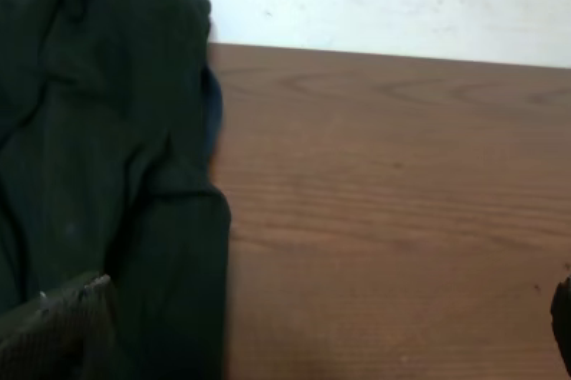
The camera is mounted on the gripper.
Relative to my fingertips, how far to the side is the shorts at [20, 162] (cm)? No need to be exact. Number only. Use signs: + is right.
Answer: -19
Project the fingertip-to-shorts at [20, 162] vector onto the approach axis: how long is it (cm)? No need to be exact. Number only.
Answer: 17
